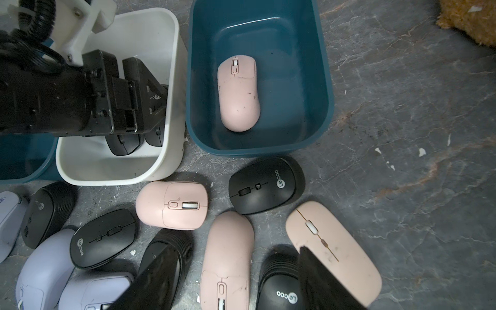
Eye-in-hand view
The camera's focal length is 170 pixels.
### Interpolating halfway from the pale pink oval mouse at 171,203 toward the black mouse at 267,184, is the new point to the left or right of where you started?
right

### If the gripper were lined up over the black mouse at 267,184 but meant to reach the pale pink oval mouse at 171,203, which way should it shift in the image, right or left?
left

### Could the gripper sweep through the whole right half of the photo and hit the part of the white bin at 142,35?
no

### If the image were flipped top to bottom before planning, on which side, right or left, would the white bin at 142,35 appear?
left

